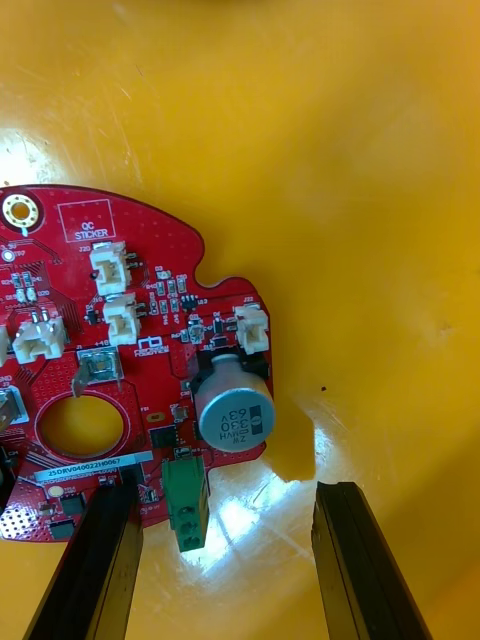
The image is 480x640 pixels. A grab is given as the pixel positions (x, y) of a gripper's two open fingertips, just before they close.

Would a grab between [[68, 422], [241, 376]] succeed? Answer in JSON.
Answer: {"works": false, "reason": "misses"}

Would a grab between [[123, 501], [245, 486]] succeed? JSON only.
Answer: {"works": true}

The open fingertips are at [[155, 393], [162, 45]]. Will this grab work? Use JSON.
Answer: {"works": false, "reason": "slips"}

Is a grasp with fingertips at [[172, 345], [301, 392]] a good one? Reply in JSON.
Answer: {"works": true}

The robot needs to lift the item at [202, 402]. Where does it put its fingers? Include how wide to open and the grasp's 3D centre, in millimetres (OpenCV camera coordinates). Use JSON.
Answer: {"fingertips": [[89, 399], [366, 354]], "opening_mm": 63, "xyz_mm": [0, 15, 88]}

